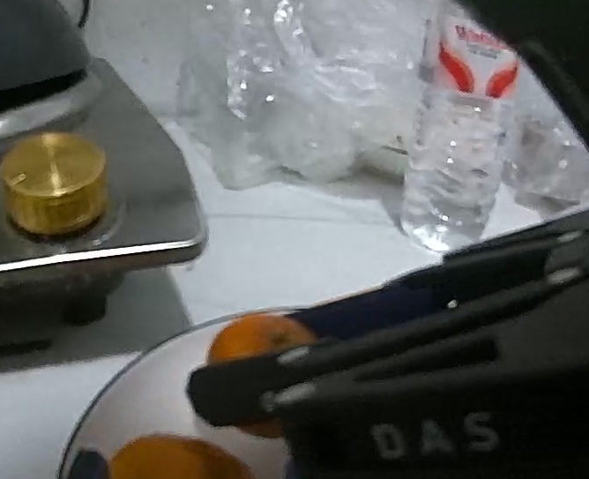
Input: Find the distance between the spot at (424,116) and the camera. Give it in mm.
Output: It's roughly 339 mm from the lens.
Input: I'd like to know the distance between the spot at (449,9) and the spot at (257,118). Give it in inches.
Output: About 6.6 in, straight-line.
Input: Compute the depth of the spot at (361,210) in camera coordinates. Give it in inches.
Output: Roughly 16.2 in.
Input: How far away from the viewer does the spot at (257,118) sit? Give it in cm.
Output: Maybe 40.1 cm.
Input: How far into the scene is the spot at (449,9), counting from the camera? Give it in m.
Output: The depth is 0.302 m.
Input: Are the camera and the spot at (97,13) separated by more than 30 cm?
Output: Yep.
